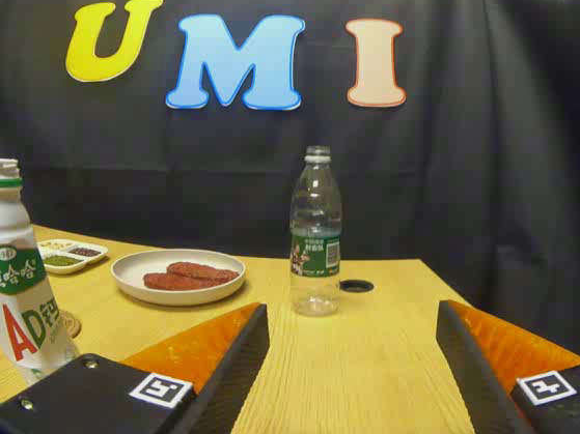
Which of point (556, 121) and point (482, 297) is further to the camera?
point (482, 297)

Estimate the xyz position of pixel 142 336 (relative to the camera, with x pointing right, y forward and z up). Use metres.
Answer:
(-0.157, 0.311, -0.144)

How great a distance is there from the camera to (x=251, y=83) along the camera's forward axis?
741 millimetres

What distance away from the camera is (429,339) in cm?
29.7

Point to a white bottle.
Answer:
(11, 276)

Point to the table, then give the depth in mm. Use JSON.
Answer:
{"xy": [349, 421], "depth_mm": 198}

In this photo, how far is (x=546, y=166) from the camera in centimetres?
59.6

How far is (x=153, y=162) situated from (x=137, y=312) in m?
0.501

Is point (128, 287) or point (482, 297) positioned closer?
point (128, 287)

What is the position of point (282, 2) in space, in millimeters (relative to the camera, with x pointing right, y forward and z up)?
(-47, 703, 615)

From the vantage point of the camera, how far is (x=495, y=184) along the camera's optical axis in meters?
0.716

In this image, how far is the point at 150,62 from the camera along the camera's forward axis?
0.726m

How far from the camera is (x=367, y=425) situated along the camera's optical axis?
7.50 inches

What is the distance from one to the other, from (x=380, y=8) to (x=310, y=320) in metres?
0.844

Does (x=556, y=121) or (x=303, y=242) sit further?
(x=556, y=121)

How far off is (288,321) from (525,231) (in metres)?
0.606

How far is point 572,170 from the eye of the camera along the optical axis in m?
0.543

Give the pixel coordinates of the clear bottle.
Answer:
[315,232]

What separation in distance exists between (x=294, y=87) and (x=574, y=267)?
2.637ft

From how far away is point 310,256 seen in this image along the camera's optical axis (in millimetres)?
382
